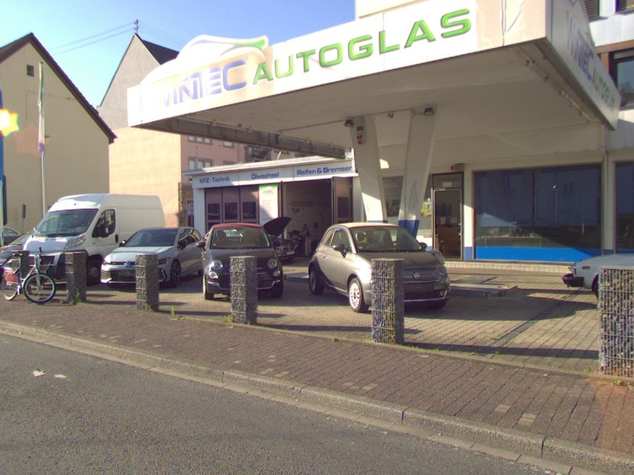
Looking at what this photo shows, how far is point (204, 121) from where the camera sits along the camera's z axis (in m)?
11.8

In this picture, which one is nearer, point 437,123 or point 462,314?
point 462,314

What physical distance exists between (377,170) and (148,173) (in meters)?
33.4

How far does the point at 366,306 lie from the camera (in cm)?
870

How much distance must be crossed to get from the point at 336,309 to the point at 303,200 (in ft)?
50.3

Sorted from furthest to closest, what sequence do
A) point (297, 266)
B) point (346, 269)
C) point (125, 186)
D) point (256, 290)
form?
1. point (125, 186)
2. point (297, 266)
3. point (346, 269)
4. point (256, 290)

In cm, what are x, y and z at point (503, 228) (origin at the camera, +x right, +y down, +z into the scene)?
(562, -28, 1677)

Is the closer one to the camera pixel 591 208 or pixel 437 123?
pixel 437 123

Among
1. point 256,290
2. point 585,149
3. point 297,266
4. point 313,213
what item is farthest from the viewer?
point 313,213

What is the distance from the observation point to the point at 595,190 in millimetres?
15535

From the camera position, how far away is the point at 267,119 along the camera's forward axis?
1243 cm

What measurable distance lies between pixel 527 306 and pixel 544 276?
5772mm

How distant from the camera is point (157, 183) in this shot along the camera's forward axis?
41.3 meters

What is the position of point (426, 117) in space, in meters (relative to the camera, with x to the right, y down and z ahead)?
(2.38, -2.59, 11.86)

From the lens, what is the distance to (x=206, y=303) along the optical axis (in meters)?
10.0

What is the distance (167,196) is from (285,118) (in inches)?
1200

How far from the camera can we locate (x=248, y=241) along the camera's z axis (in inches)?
426

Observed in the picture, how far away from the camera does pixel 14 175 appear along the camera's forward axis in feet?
94.1

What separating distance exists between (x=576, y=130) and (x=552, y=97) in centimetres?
400

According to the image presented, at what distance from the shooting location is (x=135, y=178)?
42.9 metres

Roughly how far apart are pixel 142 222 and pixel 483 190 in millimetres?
10681

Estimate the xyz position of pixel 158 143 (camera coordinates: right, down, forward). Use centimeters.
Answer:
(-1303, -753, 4120)
